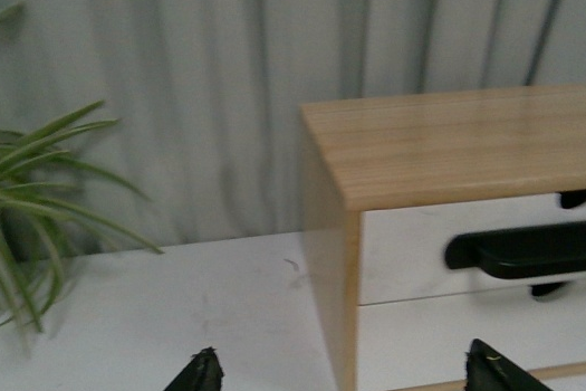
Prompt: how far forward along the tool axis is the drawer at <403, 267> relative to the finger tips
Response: About 19.6 cm

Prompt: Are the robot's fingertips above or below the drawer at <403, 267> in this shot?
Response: Below

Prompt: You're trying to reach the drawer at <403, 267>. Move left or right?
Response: Right

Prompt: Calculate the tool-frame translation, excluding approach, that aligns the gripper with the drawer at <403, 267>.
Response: Right by 7.4 cm, down by 10.4 cm

